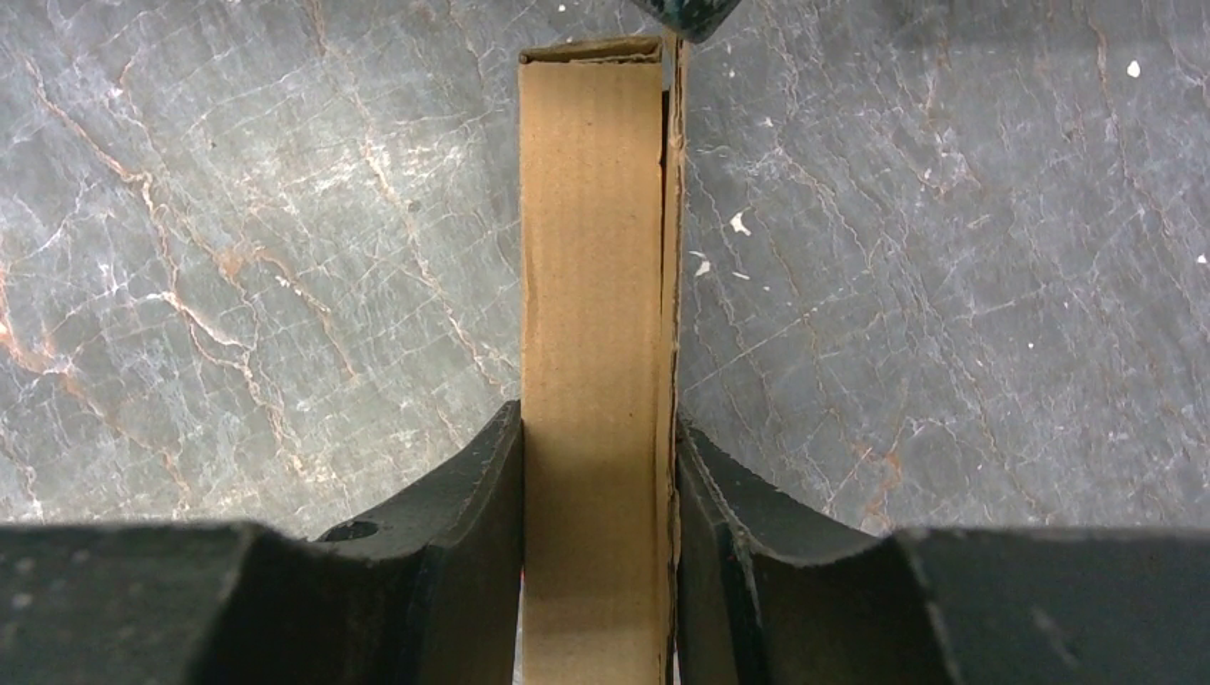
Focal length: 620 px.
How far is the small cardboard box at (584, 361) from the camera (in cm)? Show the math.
Real span ≈ 3.2 cm
Edge pixels: (521, 361), (674, 361)
Span in pixels = 674 − 521 = 153 px
Depth = focal length × real span ÷ span in pixels = 620 × 3.2 ÷ 153 = 13.0 cm
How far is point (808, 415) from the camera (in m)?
0.28
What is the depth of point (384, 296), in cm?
25.9
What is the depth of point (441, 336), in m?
0.26
